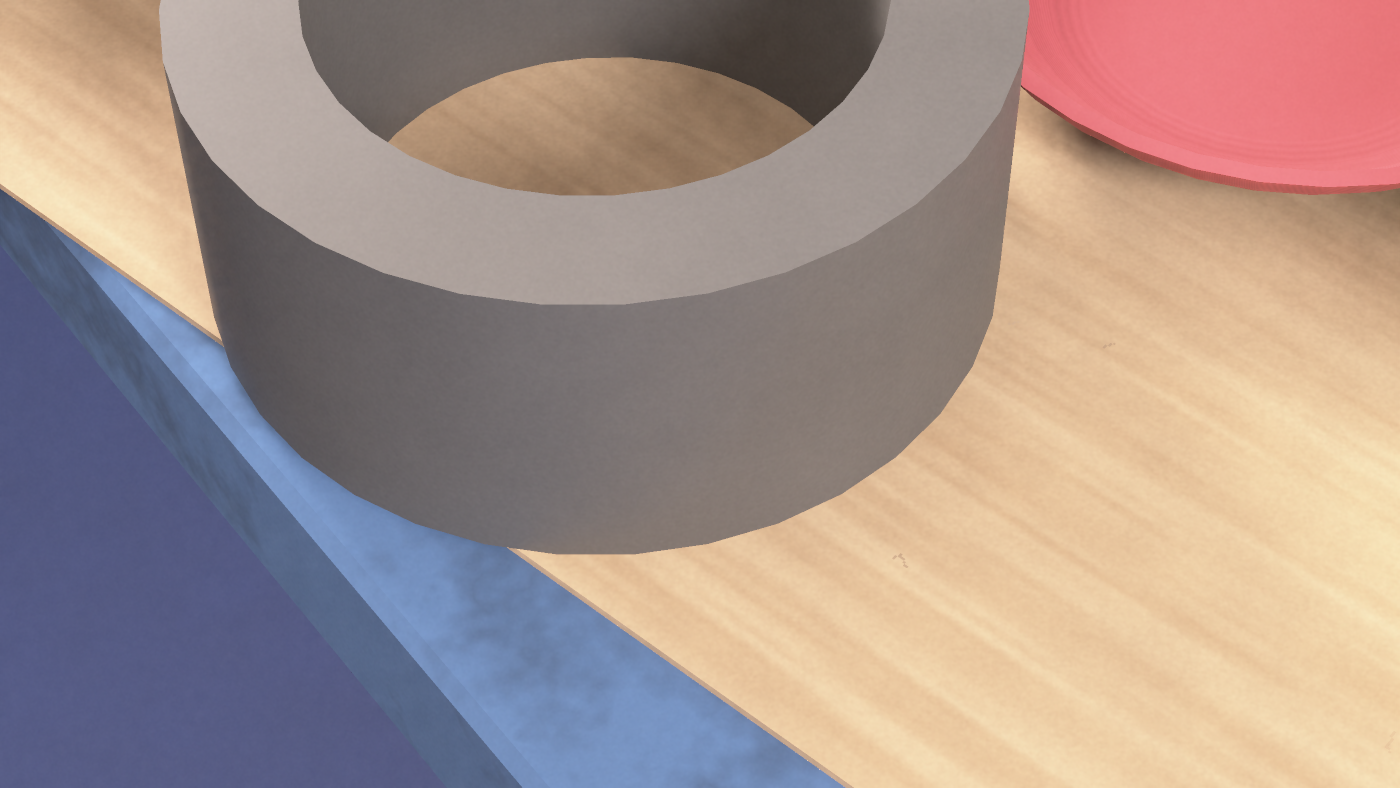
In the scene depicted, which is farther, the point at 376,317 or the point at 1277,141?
the point at 1277,141

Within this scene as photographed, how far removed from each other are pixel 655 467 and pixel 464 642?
33 mm

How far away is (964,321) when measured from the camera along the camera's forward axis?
1.218 feet

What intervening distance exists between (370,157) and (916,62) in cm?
6.9

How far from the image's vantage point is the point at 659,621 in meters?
0.357

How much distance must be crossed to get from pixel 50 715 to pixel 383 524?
3.501 feet

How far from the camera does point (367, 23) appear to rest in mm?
393

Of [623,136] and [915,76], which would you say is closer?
[915,76]

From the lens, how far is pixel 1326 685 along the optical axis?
0.350 meters

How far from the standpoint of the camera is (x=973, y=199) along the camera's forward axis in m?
0.352

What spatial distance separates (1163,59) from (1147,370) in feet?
0.190

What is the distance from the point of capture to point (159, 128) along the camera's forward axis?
1.360 ft

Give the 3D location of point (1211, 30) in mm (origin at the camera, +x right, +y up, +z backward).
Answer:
(76, 54, -422)

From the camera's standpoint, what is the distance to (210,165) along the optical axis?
0.344m

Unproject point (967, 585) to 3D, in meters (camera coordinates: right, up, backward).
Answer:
(0.034, -0.024, -0.360)

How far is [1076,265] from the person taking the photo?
15.60 inches

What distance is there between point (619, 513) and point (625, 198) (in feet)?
0.141

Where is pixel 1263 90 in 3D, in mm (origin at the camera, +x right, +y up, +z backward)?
(82, 44, -413)

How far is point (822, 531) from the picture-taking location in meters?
0.366

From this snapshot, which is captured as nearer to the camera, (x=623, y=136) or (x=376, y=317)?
(x=376, y=317)

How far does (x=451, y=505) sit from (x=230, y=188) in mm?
50
